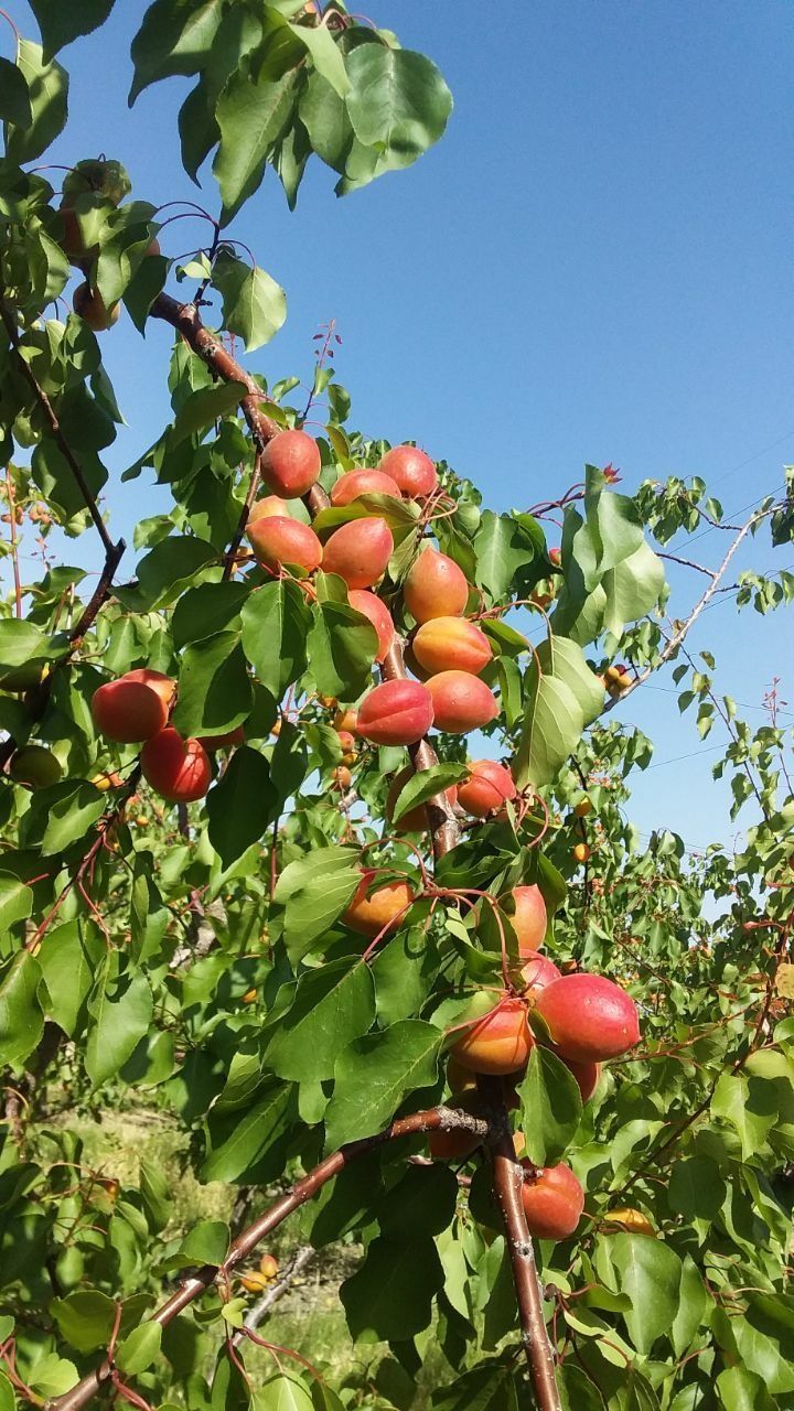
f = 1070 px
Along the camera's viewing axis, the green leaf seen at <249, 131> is 20.1 inches out.
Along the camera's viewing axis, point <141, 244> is 25.8 inches out.
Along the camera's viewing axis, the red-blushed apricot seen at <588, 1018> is 22.0 inches out.
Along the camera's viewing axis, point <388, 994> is 22.2 inches out.
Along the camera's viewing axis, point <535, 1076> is 21.6 inches out.
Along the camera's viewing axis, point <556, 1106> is 21.4 inches out.
